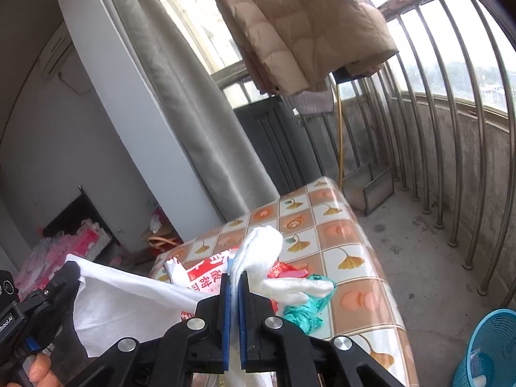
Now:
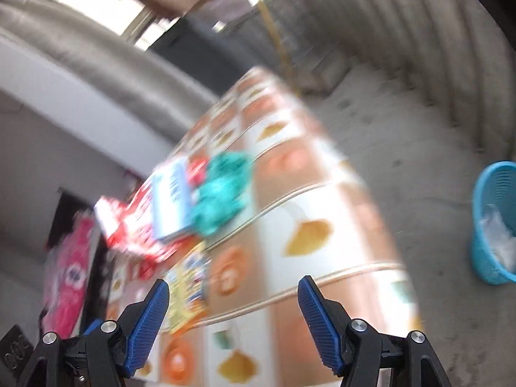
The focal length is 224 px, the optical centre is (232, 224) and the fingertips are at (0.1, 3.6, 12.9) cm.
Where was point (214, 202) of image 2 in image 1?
[307, 317]
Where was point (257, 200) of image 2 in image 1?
[335, 324]
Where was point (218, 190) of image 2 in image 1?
[309, 310]
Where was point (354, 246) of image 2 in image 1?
[403, 376]
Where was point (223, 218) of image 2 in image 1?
[309, 331]
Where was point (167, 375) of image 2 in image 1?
out of view
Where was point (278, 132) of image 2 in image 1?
[356, 267]
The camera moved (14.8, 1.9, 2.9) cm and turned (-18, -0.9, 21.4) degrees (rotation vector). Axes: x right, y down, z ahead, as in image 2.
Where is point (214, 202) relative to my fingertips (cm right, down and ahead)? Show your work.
Same point in image 1: (307, 317)
Lens distortion: too large to triangulate
Estimated depth ≈ 25.8 cm
Right of the camera = (x - centre x) * depth / focal length = (214 - 232) * 25.8 / 224 = -2.1 cm
Down from the camera = (y - centre y) * depth / focal length = (202 - 224) * 25.8 / 224 = -2.5 cm
From the fingertips = (right, down, depth) - fingertips = (-2.1, -2.5, 25.8) - (0.1, 3.6, 12.9) = (-2.2, -6.1, 12.9) cm
Would closing now pinch that exact spot? no
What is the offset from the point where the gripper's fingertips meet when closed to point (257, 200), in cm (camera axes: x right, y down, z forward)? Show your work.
Same point in image 1: (335, 324)
Lens distortion: too large to triangulate
Estimated depth ≈ 26.1 cm
Right of the camera = (x - centre x) * depth / focal length = (257 - 232) * 26.1 / 224 = 2.9 cm
Down from the camera = (y - centre y) * depth / focal length = (200 - 224) * 26.1 / 224 = -2.8 cm
From the fingertips = (right, down, depth) - fingertips = (2.9, -2.8, 26.1) - (0.1, 3.6, 12.9) = (2.8, -6.4, 13.2) cm
Would closing now pinch that exact spot? no
